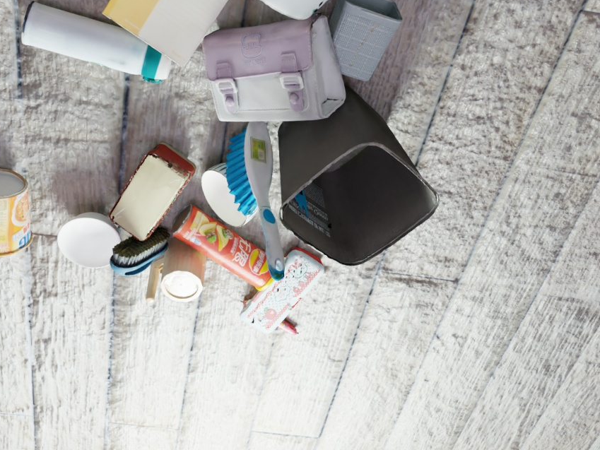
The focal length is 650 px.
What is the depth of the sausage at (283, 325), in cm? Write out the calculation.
Opposite edges: (242, 301), (298, 332)
Real size across the view: about 13.6 cm
Size in the image = sqrt((298 - 242)^2 + (332 - 301)^2) = 64 px
Distance = focal length * real size / size in the image = 650 * 13.6 / 64 = 138.1 cm
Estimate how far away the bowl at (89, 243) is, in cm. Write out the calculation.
Opposite edges: (57, 240), (121, 240)
Real size across the view: about 12.0 cm
Size in the image = 121 - 57 = 64 px
Distance = focal length * real size / size in the image = 650 * 12.0 / 64 = 121.9 cm
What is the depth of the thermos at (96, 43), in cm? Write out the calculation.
Opposite edges: (23, 21), (170, 65)
Real size across the view: about 23.9 cm
Size in the image = sqrt((170 - 23)^2 + (65 - 21)^2) = 153 px
Distance = focal length * real size / size in the image = 650 * 23.9 / 153 = 101.5 cm
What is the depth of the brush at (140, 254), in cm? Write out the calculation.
Opposite edges: (111, 268), (170, 234)
Real size across the view: about 12.5 cm
Size in the image = sqrt((170 - 111)^2 + (268 - 234)^2) = 68 px
Distance = focal length * real size / size in the image = 650 * 12.5 / 68 = 119.5 cm
